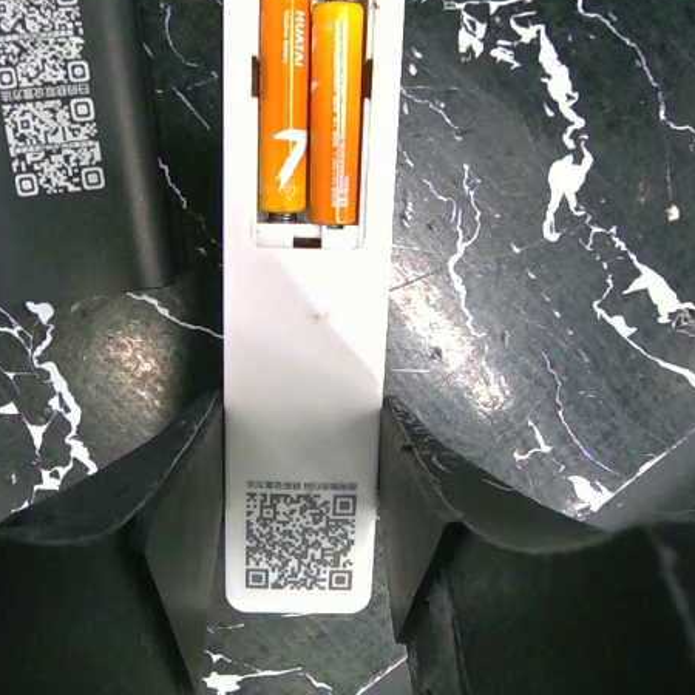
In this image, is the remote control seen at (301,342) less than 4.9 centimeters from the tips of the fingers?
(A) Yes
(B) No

(A)

